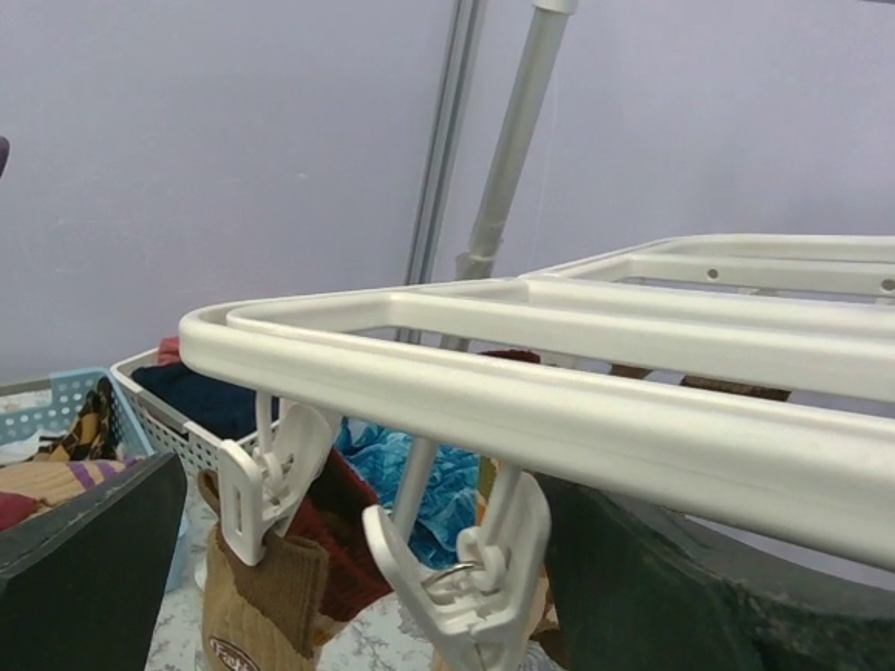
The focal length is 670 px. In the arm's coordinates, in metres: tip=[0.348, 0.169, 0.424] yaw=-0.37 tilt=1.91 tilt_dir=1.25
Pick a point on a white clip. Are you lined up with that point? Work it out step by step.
White clip: pixel (263, 478)
Spot straight below the gripper: (355, 460)
Error right in the picture ≈ -0.022 m
Error up in the picture ≈ 0.017 m, after correcting for the viewing angle (in raw pixels, the point is below the landing spot)
Picture right, in the arm's axes = (cos(yaw), sin(yaw)) = (cos(-0.37), sin(-0.37)) = (0.932, -0.362)
Picture up, in the arm's axes = (-sin(yaw), cos(yaw)) = (0.362, 0.932)
Move = error right × picture right + error up × picture up = -0.022 × (0.932, -0.362) + 0.017 × (0.362, 0.932) = (-0.014, 0.024) m
Target = tip + move = (0.348, 0.169) + (-0.014, 0.024) = (0.334, 0.193) m
Length of the move = √((-0.014)² + 0.024²) = 0.028 m
Lined up (within 0.02 m)? 0.028 ≥ 0.02, so no
